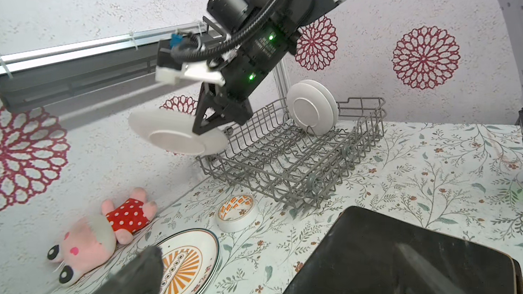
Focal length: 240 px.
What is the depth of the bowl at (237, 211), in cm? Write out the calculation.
Real size ~ 9.1 cm
Opposite edges: (218, 225), (255, 201)
Size in pixels = sqrt((255 - 218)**2 + (225 - 201)**2) = 44 px
Distance from the camera = focal length * real size / size in pixels = 240 * 9.1 / 44 = 49.6 cm
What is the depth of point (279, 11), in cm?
31.2
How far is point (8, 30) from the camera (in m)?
0.468
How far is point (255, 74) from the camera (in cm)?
34.9
